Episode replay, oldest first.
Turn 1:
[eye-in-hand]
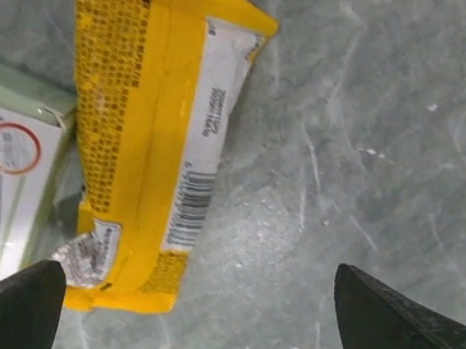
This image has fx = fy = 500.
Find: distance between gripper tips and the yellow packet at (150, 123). 5.4 cm in a straight line.
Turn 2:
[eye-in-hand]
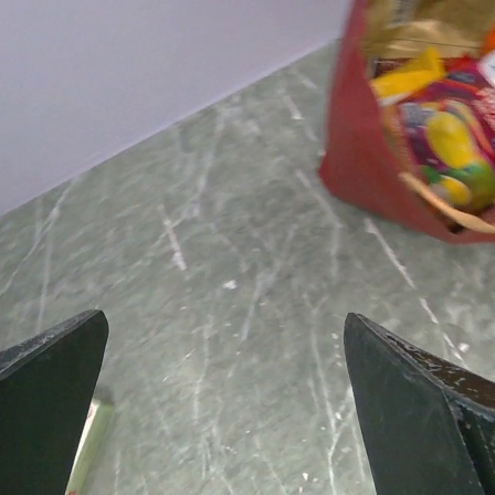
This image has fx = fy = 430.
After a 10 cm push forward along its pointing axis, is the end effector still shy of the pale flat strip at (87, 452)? nope
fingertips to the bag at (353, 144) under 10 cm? nope
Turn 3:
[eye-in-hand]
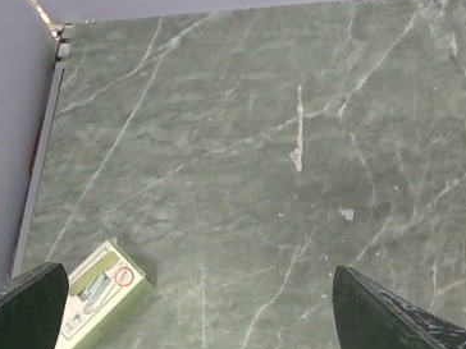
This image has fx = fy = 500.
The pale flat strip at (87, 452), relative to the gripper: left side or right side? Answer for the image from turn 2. From what I can see, left.
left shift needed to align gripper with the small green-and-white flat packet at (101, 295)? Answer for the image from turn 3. yep
